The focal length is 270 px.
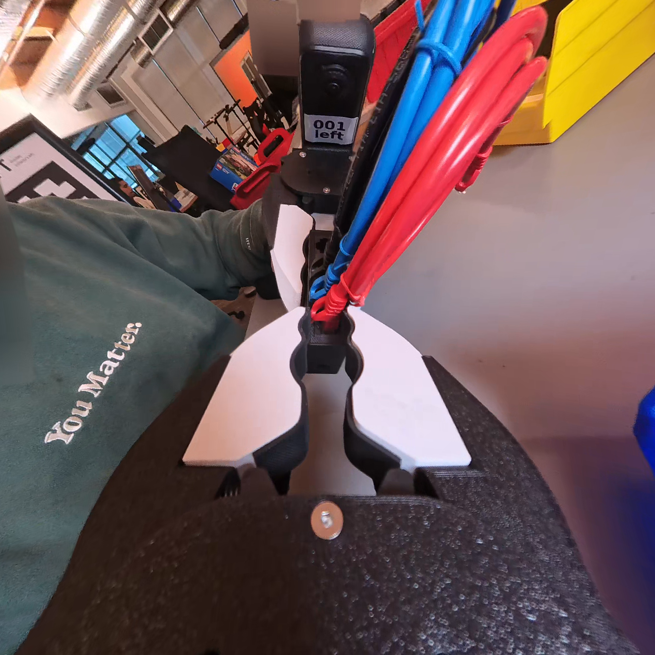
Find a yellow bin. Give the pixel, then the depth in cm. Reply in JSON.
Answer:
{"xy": [584, 71], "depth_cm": 24.6}

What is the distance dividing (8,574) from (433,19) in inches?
13.54

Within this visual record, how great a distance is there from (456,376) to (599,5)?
0.317 metres

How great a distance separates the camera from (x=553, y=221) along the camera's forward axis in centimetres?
22.3

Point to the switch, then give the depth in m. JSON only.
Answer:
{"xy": [324, 354], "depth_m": 0.140}

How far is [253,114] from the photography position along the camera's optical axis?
409.0 centimetres

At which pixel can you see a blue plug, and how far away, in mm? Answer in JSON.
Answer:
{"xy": [319, 287], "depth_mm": 143}

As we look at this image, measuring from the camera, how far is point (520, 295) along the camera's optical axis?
0.656 feet

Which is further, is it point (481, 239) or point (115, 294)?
point (115, 294)

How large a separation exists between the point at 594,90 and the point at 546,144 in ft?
0.171

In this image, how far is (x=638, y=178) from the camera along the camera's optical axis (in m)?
0.206

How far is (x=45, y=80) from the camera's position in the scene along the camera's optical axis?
12.650 feet

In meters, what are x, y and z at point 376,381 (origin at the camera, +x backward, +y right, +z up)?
(-0.084, 0.015, -0.017)

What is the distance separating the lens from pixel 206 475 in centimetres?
6.0

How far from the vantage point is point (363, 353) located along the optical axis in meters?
0.096

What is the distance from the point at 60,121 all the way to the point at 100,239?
20.156ft

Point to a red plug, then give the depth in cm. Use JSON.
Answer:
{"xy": [329, 308], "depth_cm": 13.0}

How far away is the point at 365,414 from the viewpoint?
7.4 centimetres

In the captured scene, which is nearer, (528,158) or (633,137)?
(633,137)

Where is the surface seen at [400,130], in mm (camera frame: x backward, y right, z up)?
(-85, 23, 61)
